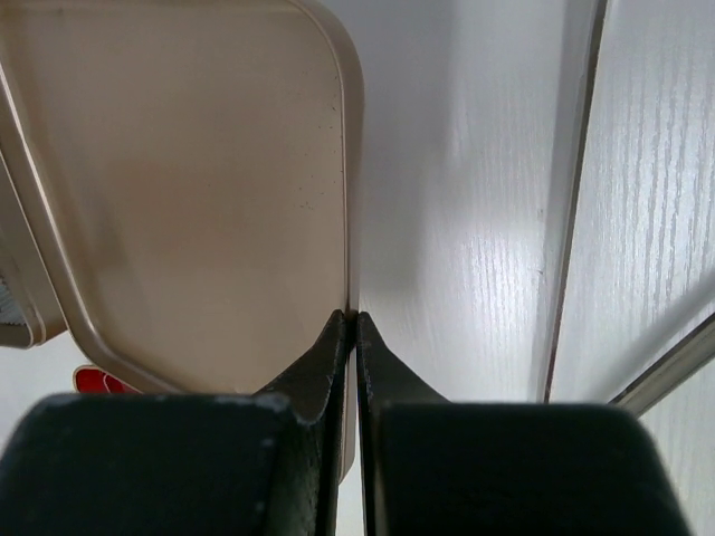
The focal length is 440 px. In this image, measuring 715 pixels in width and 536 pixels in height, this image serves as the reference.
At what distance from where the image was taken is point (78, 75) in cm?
18.9

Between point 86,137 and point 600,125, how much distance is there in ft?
0.740

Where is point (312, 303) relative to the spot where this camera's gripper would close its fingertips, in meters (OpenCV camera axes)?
(-0.016, -0.003, 0.029)

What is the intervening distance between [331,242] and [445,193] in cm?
7.5

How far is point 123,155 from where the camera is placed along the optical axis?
0.196 meters

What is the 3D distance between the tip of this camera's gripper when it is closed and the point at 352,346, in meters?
0.042

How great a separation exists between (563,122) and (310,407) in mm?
165

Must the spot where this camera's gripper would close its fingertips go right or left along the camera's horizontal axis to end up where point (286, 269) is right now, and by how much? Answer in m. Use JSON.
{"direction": "left", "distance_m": 0.027}

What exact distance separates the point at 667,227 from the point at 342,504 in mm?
176

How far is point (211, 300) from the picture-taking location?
208mm

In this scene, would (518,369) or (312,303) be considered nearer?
(312,303)

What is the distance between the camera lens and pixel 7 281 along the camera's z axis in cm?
27.9

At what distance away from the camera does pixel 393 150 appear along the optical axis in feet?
0.692

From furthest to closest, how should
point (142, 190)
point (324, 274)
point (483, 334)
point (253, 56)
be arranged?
1. point (483, 334)
2. point (142, 190)
3. point (324, 274)
4. point (253, 56)

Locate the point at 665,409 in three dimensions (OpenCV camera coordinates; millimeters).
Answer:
(148, 69, 209)

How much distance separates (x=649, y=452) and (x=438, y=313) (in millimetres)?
206

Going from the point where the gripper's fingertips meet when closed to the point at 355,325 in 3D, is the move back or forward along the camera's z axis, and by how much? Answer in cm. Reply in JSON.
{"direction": "back", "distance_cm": 2.0}

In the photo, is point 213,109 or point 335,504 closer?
point 335,504

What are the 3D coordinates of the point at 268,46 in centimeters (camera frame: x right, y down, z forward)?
(-3.0, -7.3, 14.4)

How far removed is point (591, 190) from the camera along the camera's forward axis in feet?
0.607

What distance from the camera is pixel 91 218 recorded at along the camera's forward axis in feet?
0.729

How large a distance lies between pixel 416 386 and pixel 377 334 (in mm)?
36

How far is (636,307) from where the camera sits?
196mm

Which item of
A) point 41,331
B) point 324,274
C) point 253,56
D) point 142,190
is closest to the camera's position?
point 253,56

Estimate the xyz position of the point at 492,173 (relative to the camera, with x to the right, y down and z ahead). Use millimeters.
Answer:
(60, -43, 198)

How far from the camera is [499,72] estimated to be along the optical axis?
0.181 m
